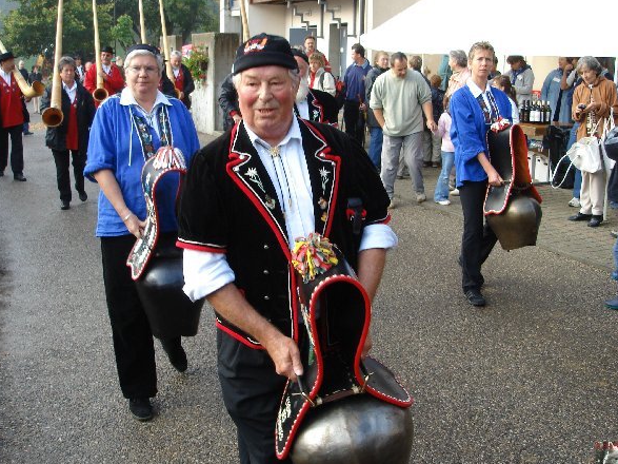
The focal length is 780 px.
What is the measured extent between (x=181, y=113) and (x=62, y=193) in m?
6.80

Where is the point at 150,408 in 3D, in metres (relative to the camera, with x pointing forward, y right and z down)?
(4.41, -0.90, 0.99)

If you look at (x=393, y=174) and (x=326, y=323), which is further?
(x=393, y=174)

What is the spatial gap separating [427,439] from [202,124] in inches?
652

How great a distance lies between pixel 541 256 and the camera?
25.3 ft

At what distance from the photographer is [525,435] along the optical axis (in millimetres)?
4113

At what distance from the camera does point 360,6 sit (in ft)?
65.2

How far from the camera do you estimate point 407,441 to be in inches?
90.0

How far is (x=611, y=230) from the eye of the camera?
862cm

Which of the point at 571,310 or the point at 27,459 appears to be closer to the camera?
the point at 27,459

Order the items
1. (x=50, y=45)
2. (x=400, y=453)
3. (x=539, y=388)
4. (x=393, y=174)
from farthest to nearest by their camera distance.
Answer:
(x=50, y=45), (x=393, y=174), (x=539, y=388), (x=400, y=453)

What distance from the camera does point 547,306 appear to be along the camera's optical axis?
6197mm

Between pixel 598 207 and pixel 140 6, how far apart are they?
573 centimetres

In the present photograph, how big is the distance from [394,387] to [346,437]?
27 centimetres

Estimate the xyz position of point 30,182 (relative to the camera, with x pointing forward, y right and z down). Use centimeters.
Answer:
(1289, -461, -81)

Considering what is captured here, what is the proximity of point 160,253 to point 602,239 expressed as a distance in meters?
5.93

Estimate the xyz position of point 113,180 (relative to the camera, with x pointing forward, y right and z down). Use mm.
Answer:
(4024, -1008, -263)

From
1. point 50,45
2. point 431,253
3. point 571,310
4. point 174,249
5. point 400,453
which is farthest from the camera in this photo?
point 50,45

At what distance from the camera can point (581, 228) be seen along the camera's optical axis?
29.1 ft

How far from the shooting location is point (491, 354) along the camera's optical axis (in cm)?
521

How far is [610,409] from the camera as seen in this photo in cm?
440

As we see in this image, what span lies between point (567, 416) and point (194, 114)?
17737mm

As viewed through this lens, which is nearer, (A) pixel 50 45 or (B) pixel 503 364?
(B) pixel 503 364
